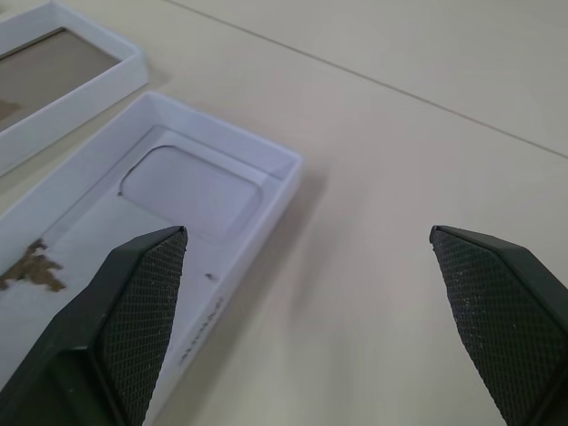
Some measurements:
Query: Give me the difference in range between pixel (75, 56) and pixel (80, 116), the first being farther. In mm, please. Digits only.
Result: 44
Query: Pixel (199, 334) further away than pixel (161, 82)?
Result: no
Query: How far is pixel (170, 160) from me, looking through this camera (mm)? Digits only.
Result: 252
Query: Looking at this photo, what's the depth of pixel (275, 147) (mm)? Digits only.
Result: 218
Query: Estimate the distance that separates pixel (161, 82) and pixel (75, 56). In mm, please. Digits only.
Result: 84
